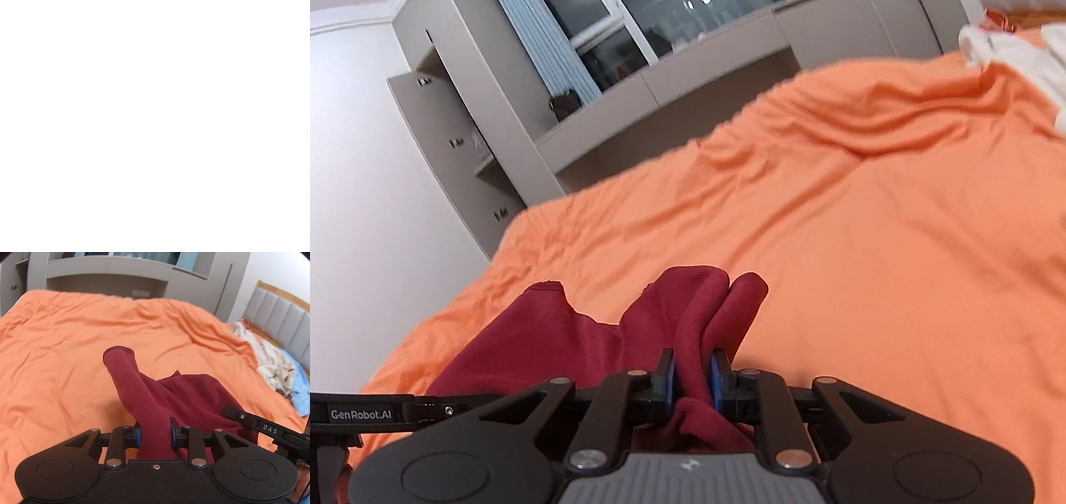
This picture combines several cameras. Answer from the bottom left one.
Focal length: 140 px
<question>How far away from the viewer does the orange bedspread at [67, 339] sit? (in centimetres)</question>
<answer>The z-distance from the camera to the orange bedspread at [67, 339] is 48.0 centimetres.</answer>
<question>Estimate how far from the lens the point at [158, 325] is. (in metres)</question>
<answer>The distance between the lens and the point at [158, 325] is 0.679 metres.</answer>
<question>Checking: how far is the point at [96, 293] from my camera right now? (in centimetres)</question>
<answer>The distance from the camera to the point at [96, 293] is 142.9 centimetres.</answer>
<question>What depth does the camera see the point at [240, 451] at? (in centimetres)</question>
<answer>In this image, the depth of the point at [240, 451] is roughly 6.3 centimetres.</answer>
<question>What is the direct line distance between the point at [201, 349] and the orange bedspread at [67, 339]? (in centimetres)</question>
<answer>The estimated distance from the orange bedspread at [67, 339] to the point at [201, 349] is 59.6 centimetres.</answer>
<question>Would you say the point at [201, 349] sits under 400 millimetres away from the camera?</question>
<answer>nope</answer>
